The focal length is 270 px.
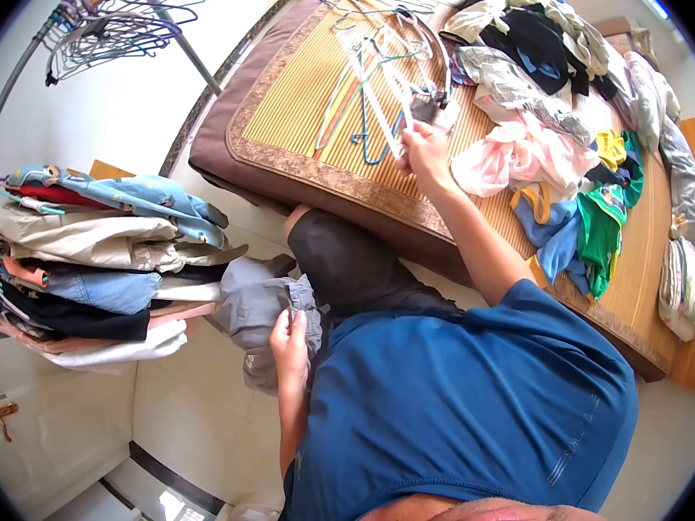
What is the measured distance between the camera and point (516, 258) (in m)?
0.358

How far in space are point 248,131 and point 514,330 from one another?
0.582 metres

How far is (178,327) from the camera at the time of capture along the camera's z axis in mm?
502

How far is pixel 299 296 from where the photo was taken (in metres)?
0.499

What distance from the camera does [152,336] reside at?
1.366ft

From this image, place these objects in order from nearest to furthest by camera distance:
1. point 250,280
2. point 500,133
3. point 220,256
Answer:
1. point 500,133
2. point 250,280
3. point 220,256

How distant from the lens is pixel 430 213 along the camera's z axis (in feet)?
1.547

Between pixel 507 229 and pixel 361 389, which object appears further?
pixel 507 229

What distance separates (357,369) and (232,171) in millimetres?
454

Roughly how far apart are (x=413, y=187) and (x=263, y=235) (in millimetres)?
671

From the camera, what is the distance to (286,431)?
385mm

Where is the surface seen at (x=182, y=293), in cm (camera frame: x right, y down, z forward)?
(-39.8, 8.0, 55.4)

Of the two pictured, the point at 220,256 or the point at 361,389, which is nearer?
the point at 361,389

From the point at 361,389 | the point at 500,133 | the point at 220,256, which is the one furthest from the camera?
the point at 220,256

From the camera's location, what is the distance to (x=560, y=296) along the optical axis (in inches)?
17.72

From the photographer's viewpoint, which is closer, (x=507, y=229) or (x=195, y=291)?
(x=507, y=229)

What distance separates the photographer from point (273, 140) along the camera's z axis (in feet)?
1.614

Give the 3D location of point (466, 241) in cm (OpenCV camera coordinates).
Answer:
(18.6, -3.0, 38.6)

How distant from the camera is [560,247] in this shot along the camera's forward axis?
40.7cm

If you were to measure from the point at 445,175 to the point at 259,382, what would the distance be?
53.2cm

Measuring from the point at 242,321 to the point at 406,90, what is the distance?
0.589m

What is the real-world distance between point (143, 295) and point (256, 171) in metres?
0.326

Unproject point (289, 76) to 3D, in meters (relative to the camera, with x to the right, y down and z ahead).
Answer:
(-0.129, -0.418, 0.492)
